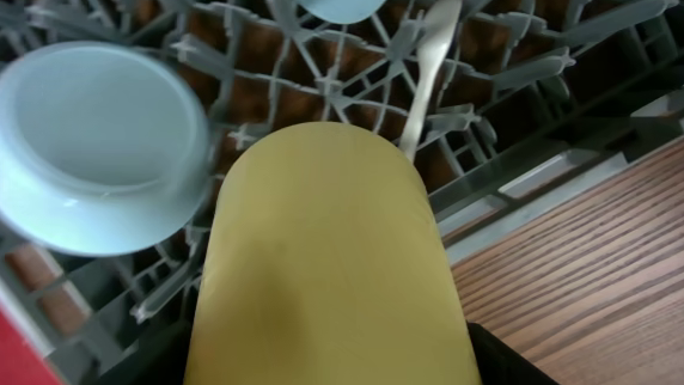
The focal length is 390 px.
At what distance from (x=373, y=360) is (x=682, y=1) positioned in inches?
13.50

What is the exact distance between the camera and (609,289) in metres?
0.315

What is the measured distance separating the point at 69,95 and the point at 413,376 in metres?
0.209

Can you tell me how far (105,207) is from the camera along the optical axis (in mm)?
183

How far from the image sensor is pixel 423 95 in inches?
10.23

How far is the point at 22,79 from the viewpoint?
0.584ft

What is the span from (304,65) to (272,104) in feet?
0.119

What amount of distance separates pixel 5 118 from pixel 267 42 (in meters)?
0.162

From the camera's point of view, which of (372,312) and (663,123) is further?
(663,123)

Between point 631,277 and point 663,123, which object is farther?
point 631,277

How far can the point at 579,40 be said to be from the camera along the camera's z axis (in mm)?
259

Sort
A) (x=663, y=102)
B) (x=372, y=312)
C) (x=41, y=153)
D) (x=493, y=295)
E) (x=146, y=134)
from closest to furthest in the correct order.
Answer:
(x=372, y=312), (x=41, y=153), (x=146, y=134), (x=663, y=102), (x=493, y=295)

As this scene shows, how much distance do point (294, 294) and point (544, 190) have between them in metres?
0.177

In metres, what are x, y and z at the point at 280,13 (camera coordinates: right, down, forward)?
(-0.038, -0.109, 0.236)

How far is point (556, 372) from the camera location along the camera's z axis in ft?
1.071

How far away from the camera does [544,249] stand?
311mm

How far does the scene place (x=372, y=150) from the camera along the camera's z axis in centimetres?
10.5

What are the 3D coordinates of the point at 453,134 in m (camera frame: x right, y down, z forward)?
(0.081, -0.042, 0.286)

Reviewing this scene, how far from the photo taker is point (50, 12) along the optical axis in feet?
0.627

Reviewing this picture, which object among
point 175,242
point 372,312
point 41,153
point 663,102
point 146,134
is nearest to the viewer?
point 372,312

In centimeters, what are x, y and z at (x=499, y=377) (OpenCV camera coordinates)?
(2.9, 3.4, 7.2)

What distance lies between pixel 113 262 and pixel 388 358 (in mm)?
289

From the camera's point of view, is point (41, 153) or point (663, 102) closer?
point (41, 153)
